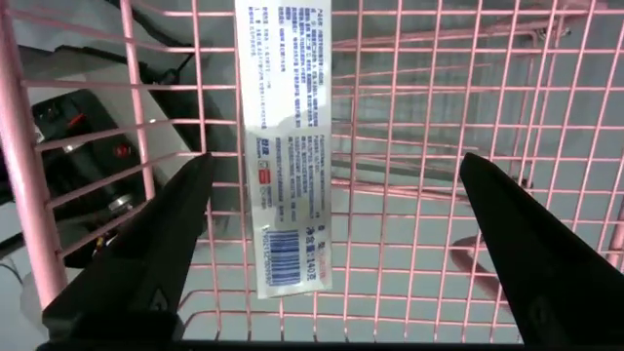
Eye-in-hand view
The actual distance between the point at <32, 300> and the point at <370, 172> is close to 86 cm.
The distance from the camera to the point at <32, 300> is 77 cm.
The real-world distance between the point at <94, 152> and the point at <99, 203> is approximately 12 cm.
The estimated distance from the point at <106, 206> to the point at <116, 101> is 23 cm.
